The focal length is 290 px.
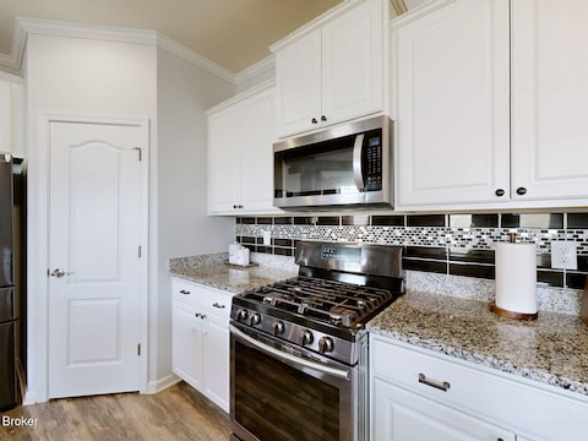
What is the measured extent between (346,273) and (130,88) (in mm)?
2167

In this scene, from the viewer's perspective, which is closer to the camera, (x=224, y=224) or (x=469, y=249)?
(x=469, y=249)

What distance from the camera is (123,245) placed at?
231 cm

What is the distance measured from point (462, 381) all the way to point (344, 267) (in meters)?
0.95

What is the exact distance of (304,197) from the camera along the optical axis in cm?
172

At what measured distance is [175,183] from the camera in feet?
8.08

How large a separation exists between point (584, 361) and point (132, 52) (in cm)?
314

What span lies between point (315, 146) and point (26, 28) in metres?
2.29

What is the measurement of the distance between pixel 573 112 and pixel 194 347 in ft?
8.01

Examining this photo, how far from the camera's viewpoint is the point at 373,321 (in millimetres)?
1198

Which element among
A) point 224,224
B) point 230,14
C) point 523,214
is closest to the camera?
point 523,214

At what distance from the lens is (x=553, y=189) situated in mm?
1008

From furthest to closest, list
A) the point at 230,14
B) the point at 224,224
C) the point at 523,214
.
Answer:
the point at 224,224 → the point at 230,14 → the point at 523,214

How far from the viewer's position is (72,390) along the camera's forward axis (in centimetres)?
225

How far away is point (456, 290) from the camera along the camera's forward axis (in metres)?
1.50

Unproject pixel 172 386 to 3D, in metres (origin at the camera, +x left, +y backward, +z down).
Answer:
(0.97, -2.39, 1.34)

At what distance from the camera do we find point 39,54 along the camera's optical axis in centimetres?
221

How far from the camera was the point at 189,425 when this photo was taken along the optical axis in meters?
1.94

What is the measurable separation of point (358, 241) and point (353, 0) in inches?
53.6

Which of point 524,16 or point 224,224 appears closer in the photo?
point 524,16

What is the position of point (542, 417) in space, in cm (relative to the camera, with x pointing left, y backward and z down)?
(-73, -79, 58)

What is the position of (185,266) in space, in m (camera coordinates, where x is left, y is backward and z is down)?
(0.91, -2.52, 0.39)

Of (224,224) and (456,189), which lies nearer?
(456,189)
